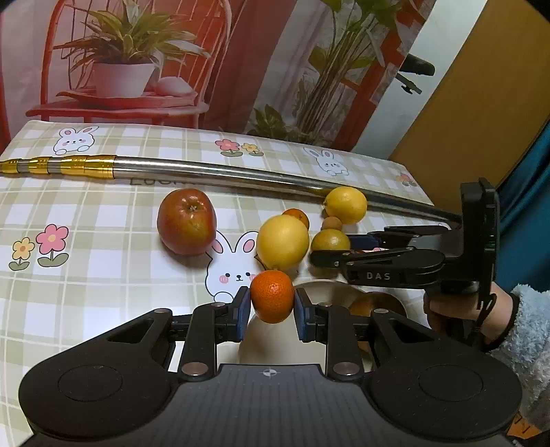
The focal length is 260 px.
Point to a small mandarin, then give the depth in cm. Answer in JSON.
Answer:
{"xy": [272, 299], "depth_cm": 14.4}

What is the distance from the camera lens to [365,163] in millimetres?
556

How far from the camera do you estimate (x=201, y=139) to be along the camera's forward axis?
392 millimetres

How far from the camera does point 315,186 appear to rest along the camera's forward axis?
1.184 ft

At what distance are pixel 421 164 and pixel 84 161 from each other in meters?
0.764

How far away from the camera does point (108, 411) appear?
38 millimetres

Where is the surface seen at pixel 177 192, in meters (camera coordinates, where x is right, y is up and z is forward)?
(-0.087, 0.037, 0.229)

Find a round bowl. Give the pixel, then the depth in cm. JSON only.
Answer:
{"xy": [327, 292], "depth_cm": 25.8}

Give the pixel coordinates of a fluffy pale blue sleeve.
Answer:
[522,330]

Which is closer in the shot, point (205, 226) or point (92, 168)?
point (205, 226)

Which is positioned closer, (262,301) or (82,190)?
(262,301)

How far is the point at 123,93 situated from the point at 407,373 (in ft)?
2.054

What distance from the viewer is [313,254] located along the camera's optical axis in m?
0.263

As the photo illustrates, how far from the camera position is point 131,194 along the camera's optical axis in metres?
0.272

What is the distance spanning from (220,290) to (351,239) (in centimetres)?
16.0

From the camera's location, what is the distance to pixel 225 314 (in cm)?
10.8

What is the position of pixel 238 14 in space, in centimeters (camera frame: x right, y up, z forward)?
(-6.6, 44.5, 38.2)

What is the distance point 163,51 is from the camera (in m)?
0.399

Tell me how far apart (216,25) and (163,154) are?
0.319 metres

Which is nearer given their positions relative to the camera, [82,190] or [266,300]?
[266,300]
